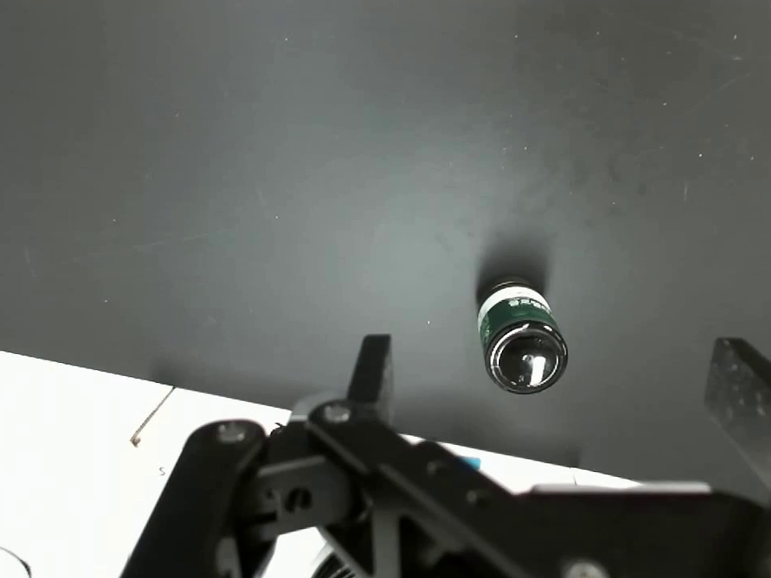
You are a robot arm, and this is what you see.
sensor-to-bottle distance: 17.3 inches
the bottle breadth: 2.3 inches
